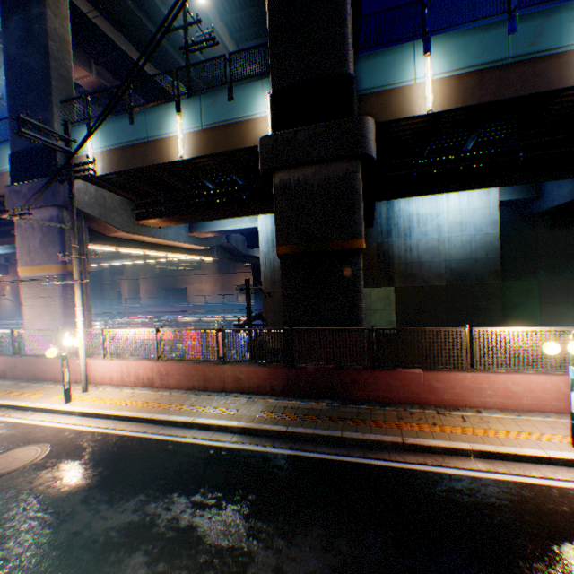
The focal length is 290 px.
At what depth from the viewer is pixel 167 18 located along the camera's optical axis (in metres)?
3.80

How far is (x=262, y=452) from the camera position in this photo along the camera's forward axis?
266 inches

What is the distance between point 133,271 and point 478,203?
67.5 meters

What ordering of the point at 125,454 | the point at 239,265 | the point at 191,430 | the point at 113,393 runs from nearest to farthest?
the point at 125,454, the point at 191,430, the point at 113,393, the point at 239,265

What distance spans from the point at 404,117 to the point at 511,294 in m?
15.2

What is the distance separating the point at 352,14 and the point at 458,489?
29835 mm

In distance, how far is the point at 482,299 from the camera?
1748cm

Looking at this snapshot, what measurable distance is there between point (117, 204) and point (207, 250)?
12.0 meters

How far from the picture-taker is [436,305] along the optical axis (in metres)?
18.2

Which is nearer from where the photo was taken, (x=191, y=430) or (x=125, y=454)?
(x=125, y=454)

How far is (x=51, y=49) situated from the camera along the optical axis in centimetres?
1384

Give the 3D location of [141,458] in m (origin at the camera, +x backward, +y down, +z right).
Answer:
(-6.74, 4.03, -3.42)

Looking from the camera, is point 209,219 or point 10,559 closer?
point 10,559

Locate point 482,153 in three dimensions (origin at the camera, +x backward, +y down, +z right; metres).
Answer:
(-12.56, -5.83, 8.54)

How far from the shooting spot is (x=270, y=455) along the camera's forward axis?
261 inches

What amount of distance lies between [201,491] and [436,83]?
13620 mm

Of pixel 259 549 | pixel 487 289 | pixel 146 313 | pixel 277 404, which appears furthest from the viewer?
pixel 146 313

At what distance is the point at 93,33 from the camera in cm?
2323

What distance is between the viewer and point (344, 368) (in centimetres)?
880

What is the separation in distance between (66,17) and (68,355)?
17216 mm

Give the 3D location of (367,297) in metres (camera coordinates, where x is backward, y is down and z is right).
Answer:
(-19.28, 0.69, 5.39)

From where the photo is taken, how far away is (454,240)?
17.8 m
